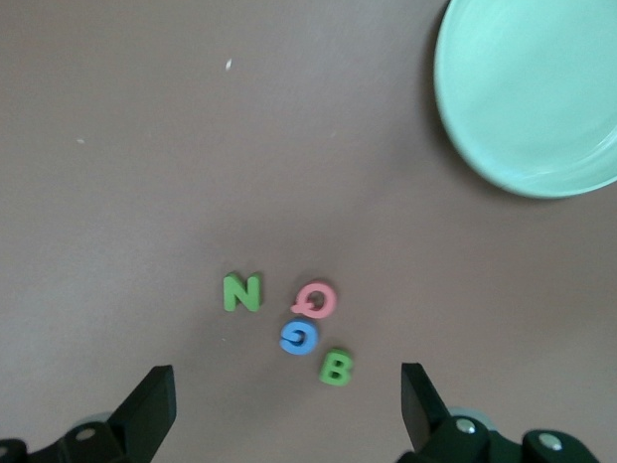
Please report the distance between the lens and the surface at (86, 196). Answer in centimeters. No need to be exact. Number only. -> 32
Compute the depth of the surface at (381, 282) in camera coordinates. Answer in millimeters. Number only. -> 334
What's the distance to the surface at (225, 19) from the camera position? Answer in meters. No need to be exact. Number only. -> 0.29
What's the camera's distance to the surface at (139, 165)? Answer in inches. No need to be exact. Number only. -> 12
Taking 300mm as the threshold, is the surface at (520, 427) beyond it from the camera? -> yes
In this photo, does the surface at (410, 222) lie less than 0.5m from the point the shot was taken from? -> yes
